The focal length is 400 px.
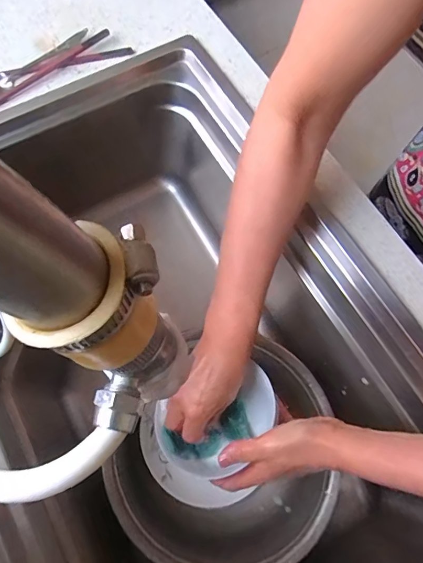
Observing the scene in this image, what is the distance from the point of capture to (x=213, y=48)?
1.713 ft

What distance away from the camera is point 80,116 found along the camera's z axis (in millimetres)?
485

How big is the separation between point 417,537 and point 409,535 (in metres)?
0.011

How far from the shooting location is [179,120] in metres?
0.529

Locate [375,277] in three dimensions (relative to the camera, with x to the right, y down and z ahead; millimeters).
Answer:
(183, -5, 473)

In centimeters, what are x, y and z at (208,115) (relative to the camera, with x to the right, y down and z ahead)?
(-0.5, -23.3, 55.8)

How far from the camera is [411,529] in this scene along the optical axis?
45.3cm

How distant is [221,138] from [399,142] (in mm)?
655

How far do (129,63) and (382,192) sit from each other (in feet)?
1.378

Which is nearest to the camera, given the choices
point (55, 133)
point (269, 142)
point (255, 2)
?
point (269, 142)

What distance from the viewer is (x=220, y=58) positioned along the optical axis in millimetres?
517

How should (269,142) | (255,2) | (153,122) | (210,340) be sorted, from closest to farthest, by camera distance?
(269,142)
(210,340)
(153,122)
(255,2)

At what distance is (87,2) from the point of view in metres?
0.529

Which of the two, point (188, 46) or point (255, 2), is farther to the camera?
point (255, 2)

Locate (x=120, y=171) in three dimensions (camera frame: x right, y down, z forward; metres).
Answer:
(-0.133, -0.161, 0.569)

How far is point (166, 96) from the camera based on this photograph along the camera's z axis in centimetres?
52.4

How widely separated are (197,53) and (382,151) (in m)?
0.677

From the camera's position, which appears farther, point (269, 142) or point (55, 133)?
point (55, 133)

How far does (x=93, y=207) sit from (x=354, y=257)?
38.6cm

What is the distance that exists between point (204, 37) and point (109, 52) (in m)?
0.127

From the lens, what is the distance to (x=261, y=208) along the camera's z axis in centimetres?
37.3

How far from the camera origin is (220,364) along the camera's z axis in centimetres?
41.4

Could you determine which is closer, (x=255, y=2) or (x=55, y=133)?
(x=55, y=133)
